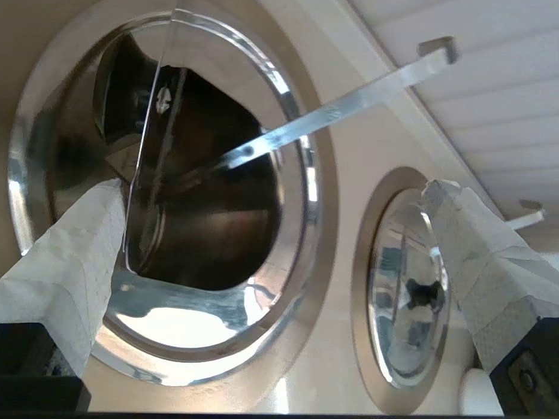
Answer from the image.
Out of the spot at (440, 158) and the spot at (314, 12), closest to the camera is the spot at (314, 12).
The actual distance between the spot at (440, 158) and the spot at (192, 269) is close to 18.2 inches.
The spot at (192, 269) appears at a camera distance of 9.6 inches.
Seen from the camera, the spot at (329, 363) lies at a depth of 14.3 inches.
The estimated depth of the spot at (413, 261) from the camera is 20.5 inches.
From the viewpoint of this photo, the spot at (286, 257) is 12.6 inches away.
